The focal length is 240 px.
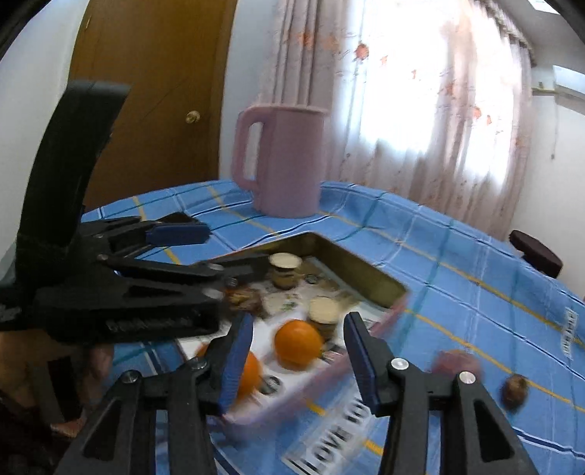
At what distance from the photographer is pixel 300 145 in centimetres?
40.5

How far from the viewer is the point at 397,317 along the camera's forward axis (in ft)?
0.64

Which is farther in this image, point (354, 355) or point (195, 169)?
point (195, 169)

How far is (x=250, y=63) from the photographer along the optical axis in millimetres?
813

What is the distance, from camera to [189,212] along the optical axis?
423 mm

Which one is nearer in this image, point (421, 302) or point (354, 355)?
point (354, 355)

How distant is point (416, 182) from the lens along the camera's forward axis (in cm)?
130.1

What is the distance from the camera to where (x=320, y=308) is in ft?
0.65

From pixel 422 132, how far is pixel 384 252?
3.863 ft

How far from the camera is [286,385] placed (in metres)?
0.15

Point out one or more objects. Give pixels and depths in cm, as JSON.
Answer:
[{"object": "cloth", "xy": [332, 443], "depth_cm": 11.3}]

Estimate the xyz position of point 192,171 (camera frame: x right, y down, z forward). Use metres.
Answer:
(-0.469, -0.318, 1.018)

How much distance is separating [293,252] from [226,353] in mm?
220

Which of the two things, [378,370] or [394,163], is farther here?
[394,163]

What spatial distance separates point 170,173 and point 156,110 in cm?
30.6

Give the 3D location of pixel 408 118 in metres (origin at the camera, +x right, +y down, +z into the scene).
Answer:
(0.631, -0.667, 1.081)

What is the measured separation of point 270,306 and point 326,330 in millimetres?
71

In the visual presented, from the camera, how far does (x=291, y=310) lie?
231mm
